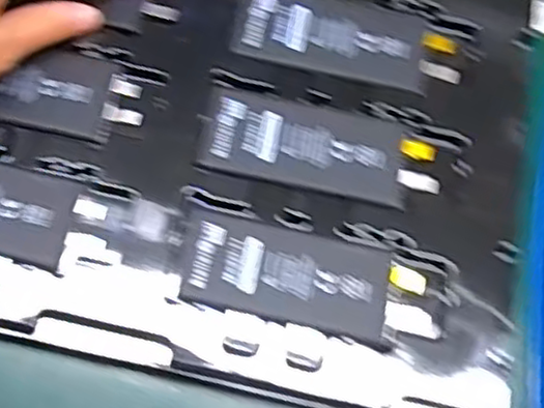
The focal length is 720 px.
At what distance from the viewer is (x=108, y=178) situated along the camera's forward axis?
33.6 centimetres

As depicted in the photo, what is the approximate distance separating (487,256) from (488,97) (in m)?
0.079

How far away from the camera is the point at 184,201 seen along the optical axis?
0.338 m

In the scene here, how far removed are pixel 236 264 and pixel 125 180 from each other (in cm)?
6.5

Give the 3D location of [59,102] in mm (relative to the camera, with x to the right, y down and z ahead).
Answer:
(-106, -51, 345)

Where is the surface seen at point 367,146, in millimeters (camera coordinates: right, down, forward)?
(45, -29, 358)

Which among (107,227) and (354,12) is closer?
(107,227)

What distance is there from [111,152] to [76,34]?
6.1cm

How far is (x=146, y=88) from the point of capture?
13.90 inches

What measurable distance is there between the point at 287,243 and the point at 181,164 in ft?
0.204

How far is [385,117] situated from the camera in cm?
36.4

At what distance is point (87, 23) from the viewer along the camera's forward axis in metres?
0.342

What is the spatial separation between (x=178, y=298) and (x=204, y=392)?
6.4 centimetres

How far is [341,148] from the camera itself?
35.7 cm

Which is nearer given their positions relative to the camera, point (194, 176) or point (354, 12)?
point (194, 176)

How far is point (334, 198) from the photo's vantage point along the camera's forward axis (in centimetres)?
35.1

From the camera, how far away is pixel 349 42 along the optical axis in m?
0.371

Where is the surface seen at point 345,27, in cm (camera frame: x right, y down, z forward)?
(3.6, -9.2, 37.3)

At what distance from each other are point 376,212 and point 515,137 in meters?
0.079

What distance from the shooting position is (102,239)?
333 mm
